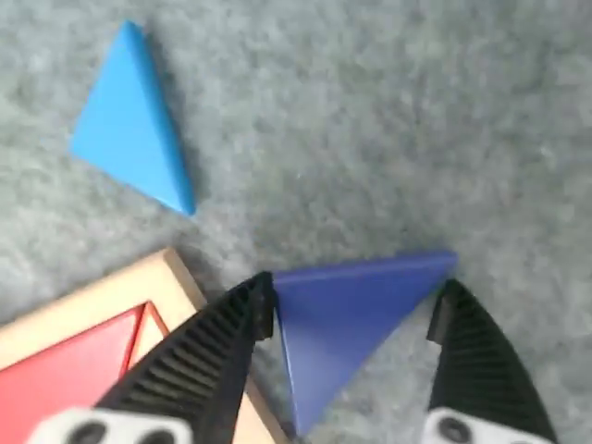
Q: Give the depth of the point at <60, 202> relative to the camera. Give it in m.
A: 0.116 m.
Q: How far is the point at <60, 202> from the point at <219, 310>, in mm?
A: 55 mm.
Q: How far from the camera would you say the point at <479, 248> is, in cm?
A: 11.4 cm.
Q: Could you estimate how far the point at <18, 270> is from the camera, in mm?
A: 123 mm.
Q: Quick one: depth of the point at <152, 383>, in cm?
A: 8.3 cm.
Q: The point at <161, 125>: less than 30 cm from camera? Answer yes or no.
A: Yes.
